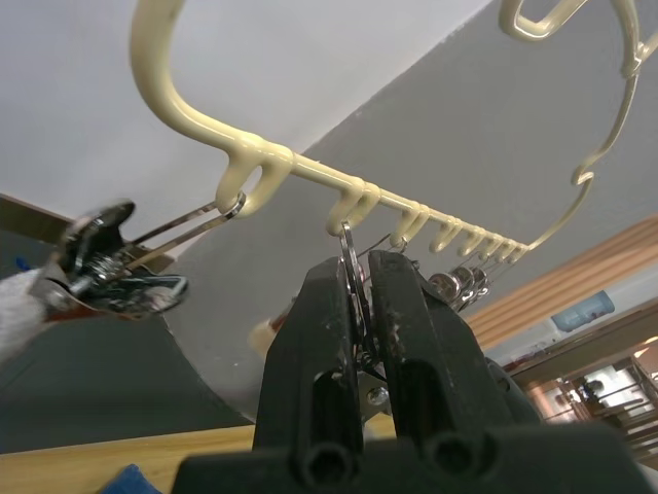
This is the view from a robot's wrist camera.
the point at x=399, y=317 range from camera: 70 millimetres
foreground pick, the point at x=133, y=474 vs the point at x=356, y=97: The point at x=133, y=474
sensor-to-point at x=423, y=286 distance: 84 millimetres
farther of the point at x=373, y=120 and the point at x=174, y=96: The point at x=373, y=120
